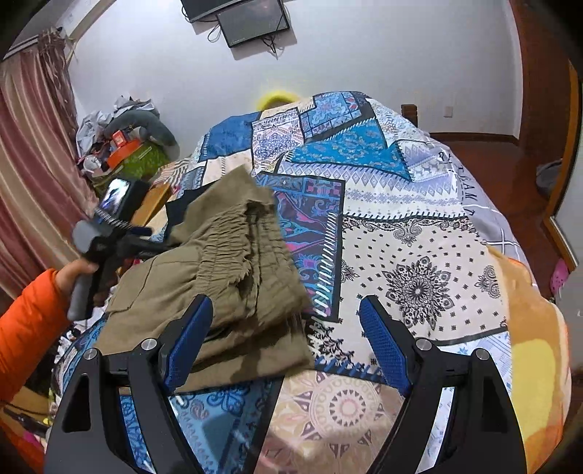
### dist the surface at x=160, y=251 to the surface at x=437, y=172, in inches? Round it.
20 in

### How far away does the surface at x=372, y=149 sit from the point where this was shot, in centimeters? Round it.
47 cm

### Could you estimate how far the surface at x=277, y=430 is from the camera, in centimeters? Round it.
11 cm

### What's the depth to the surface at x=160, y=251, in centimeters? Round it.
27 cm

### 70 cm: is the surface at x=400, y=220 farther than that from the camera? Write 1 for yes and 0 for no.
0

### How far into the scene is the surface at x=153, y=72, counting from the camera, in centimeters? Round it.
109 cm

